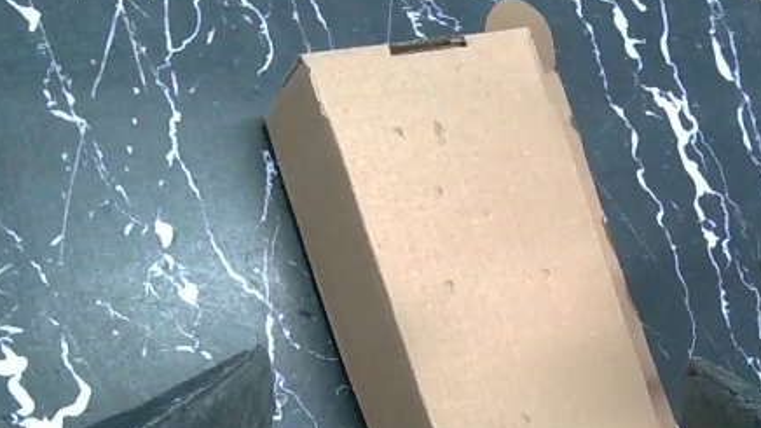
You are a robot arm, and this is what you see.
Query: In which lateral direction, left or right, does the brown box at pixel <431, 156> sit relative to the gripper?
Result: From what I can see, left.
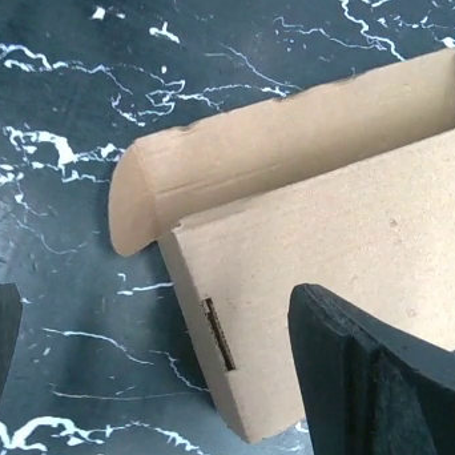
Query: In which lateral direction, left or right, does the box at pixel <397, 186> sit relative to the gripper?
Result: From what I can see, right.
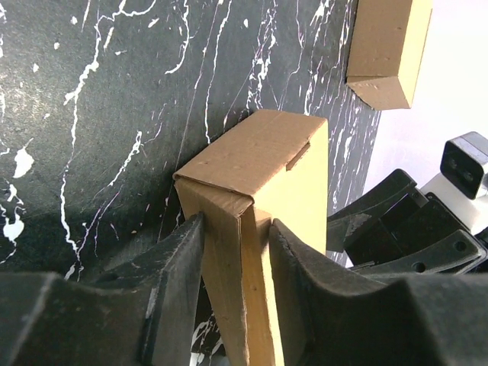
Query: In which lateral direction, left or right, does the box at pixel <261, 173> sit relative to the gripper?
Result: From what I can see, right.
